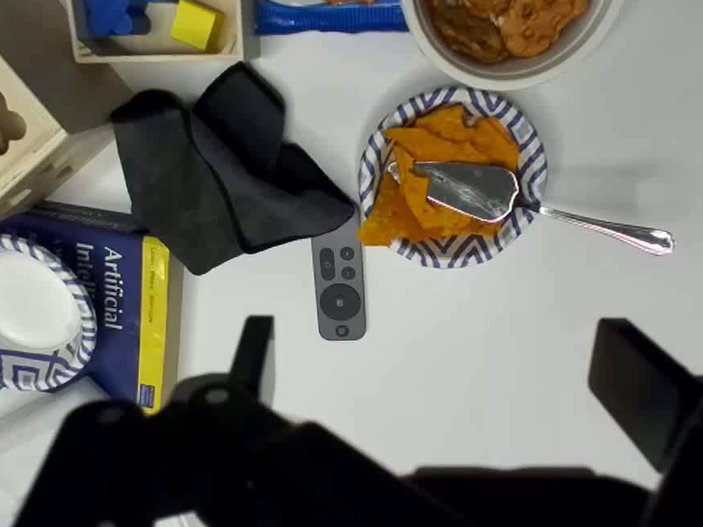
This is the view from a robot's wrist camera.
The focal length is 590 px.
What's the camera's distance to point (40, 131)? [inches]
Somewhere near 15.5 in.
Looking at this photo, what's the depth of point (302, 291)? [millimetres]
Roughly 564 mm from the viewpoint.
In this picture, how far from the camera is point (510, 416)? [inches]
Point (510, 416) sits about 23.5 in away.
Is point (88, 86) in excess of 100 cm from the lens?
no
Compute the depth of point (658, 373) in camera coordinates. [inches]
5.2 in, roughly.
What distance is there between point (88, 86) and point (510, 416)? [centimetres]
Around 48.5 cm, point to point.
